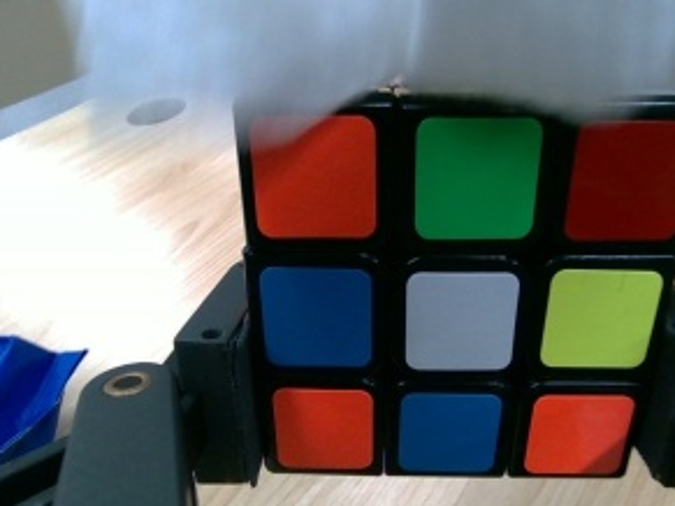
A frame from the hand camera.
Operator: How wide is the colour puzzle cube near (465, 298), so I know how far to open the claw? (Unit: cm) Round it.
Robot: 6cm
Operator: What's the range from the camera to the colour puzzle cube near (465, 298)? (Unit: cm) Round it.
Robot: 7cm
